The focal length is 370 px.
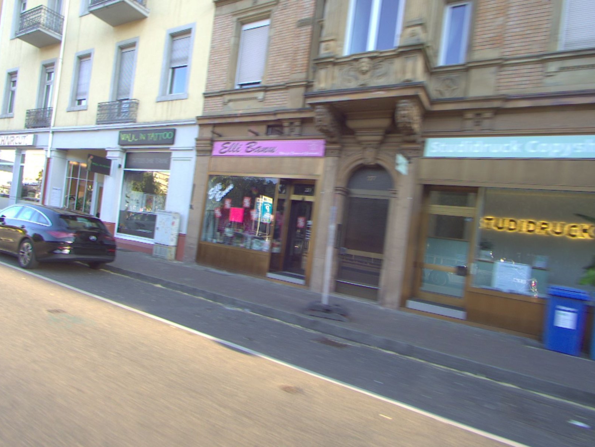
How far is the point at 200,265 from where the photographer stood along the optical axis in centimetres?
1129

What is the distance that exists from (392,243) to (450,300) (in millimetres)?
1784

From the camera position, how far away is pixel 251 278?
1013cm

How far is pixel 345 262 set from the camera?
371 inches

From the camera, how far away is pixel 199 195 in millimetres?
11539

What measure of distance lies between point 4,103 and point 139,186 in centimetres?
977

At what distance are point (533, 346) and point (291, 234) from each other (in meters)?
6.29

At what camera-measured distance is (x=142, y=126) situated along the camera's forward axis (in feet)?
43.0

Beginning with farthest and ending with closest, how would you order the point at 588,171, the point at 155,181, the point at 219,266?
the point at 155,181, the point at 219,266, the point at 588,171

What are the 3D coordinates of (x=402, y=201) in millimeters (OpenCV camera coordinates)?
(2381, -477, 8418)

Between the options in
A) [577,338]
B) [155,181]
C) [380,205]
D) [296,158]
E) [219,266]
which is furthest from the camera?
[155,181]

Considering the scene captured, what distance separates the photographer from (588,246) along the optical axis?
9.50 meters

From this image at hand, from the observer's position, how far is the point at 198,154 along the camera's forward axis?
11673 mm

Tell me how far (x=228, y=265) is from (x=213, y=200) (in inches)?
89.1

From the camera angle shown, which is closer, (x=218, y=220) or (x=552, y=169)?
(x=552, y=169)

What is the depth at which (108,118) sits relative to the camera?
560 inches

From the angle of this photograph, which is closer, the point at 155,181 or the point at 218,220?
the point at 218,220

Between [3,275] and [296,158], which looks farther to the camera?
[296,158]

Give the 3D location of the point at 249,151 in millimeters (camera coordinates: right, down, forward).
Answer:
(-1399, -2025, 10689)

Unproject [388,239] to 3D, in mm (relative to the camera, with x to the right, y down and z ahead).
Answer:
(2103, 361, 8597)

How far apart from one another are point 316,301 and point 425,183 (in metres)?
3.48

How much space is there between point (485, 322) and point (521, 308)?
70 centimetres

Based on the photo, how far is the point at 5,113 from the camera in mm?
18858
